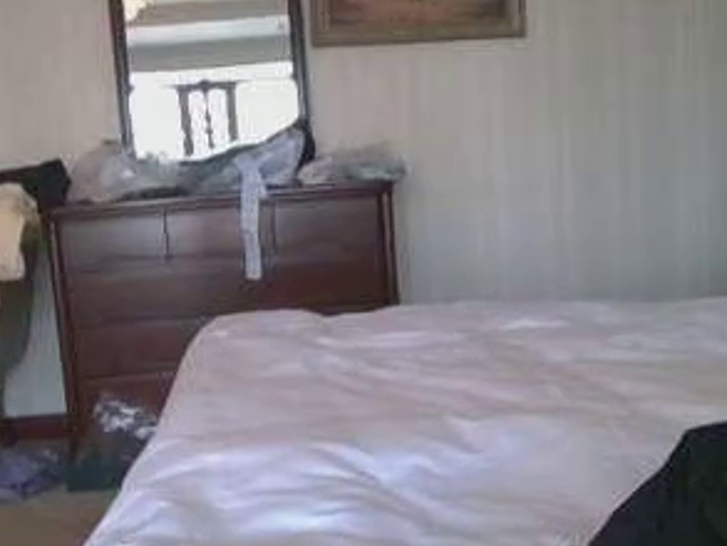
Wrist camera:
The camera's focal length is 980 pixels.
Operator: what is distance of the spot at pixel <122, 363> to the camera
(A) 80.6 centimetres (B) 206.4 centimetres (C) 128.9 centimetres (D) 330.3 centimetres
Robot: (D) 330.3 centimetres
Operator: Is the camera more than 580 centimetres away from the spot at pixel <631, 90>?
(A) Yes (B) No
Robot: (B) No
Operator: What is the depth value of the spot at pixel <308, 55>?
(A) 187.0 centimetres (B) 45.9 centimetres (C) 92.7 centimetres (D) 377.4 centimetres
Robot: (D) 377.4 centimetres
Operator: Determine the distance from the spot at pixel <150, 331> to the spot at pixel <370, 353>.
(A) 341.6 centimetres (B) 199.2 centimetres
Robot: (B) 199.2 centimetres
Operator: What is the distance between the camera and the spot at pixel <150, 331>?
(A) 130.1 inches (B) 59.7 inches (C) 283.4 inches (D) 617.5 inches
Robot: (A) 130.1 inches
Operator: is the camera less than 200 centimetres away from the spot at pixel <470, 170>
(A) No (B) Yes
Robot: (A) No
